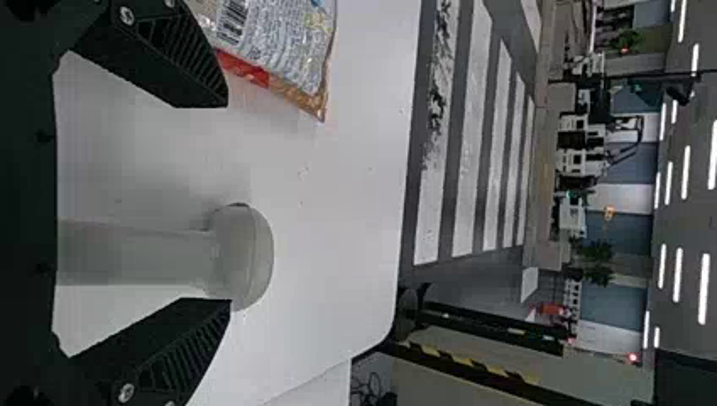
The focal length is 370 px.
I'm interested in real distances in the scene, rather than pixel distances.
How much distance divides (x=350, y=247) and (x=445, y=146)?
94.59 inches

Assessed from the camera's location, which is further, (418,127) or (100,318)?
(418,127)

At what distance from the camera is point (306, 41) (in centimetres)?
27.6

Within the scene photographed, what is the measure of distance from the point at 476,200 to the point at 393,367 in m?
1.817

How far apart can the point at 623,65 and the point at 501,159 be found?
1089.6 centimetres

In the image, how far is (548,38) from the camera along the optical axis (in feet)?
19.093

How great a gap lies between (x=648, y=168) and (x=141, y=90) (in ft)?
46.096

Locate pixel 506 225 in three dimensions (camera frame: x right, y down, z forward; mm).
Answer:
(1809, 310, 4666)

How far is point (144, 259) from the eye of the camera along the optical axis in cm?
18.7

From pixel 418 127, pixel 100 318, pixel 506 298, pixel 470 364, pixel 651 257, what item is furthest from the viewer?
pixel 651 257

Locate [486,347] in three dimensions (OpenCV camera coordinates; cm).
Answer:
(75.0, 90.0, 224.9)

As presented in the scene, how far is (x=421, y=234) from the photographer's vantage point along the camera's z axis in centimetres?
246.5

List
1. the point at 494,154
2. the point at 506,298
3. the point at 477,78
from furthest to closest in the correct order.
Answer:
1. the point at 506,298
2. the point at 494,154
3. the point at 477,78

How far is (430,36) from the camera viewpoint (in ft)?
7.699

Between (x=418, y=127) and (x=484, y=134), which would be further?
(x=484, y=134)

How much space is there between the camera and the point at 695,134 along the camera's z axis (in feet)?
24.724

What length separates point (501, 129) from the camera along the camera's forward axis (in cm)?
410.2

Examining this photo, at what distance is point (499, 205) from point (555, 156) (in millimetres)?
3972

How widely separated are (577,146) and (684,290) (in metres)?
3.639

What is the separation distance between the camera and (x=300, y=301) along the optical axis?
1.190 ft

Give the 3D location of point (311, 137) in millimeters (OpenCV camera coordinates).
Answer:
(-51, -62, 360)

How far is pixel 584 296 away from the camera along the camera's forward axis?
11.612 meters

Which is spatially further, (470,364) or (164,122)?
(470,364)
